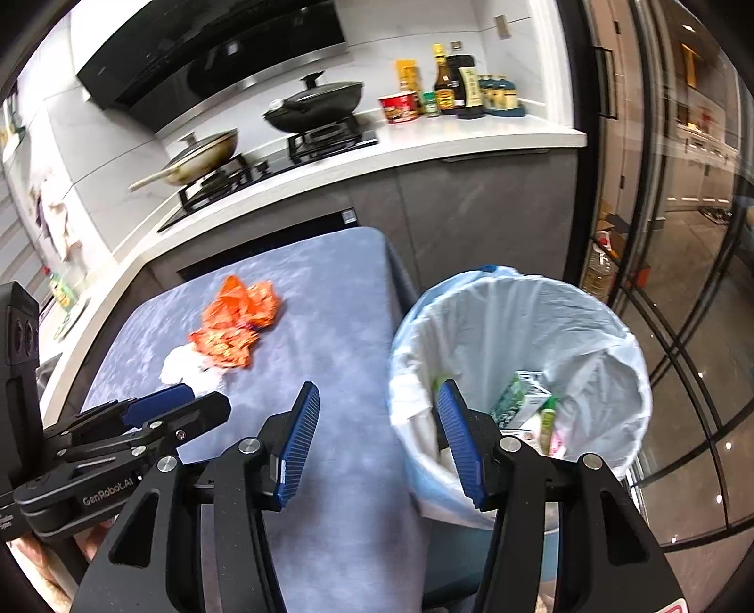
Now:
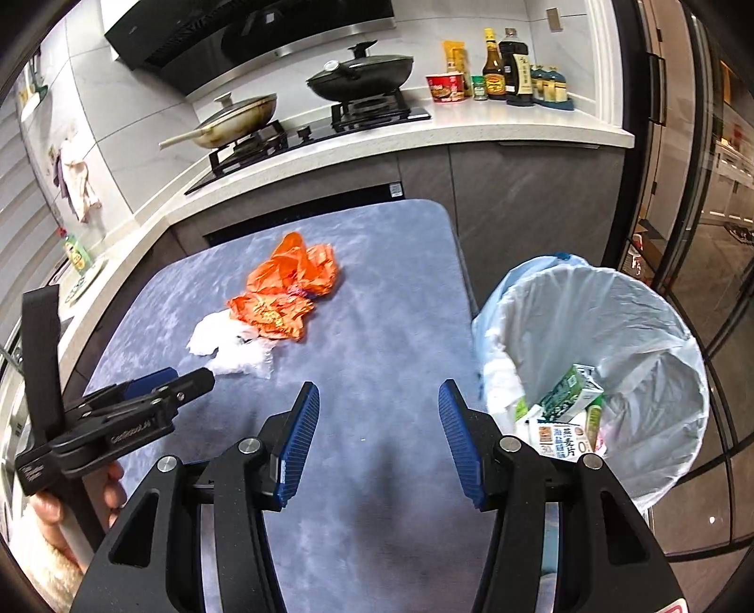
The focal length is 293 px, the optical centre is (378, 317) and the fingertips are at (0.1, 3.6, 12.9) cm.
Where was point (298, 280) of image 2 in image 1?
[242, 315]
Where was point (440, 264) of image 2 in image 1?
[367, 290]
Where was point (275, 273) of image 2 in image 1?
[224, 309]
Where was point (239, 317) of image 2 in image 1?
[198, 349]
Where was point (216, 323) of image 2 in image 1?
[180, 356]
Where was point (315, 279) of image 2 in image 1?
[257, 313]
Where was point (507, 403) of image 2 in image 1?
[410, 415]
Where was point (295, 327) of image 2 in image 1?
[241, 357]
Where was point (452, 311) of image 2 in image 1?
[372, 334]
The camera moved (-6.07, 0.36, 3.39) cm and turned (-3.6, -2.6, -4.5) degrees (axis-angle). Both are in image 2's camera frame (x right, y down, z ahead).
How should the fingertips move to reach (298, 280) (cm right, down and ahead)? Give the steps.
Match in image 1: (242, 315)
Lens distortion: too large to triangulate
Depth by eye ≈ 28.3 cm
Right of the camera ≈ -8.0 cm
Down from the camera ≈ -3.7 cm
Offset = (right, down, depth) - fingertips = (-8.0, -3.7, 28.3) - (0.1, 3.6, 12.9) = (-8.1, -7.3, 15.4) cm
Between the fingers? no
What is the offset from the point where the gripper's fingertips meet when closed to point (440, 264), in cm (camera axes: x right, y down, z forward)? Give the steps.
Match in image 1: (367, 290)
Lens distortion: small
With the camera's turn undone = (367, 290) rotated by (3.6, 2.6, 4.5) degrees = (383, 271)
Parallax in x = 383 - 440 = -57 px
Pixels from centre = 383 - 378 = 5 px
Depth = (focal length · move right - pixels from centre · move ahead) / parallax = (293 · (-6.07) - 5 · 3.39) / (-57) = (-1778.51 - 16.95) / (-57) = -1795.46 / (-57) = 31.5 cm
Right of the camera ≈ 6.9 cm
Down from the camera ≈ -5.9 cm
Offset = (right, down, depth) - fingertips = (6.9, -5.9, 31.5) - (0.1, 3.6, 12.9) = (6.8, -9.5, 18.6) cm
Between the fingers? no
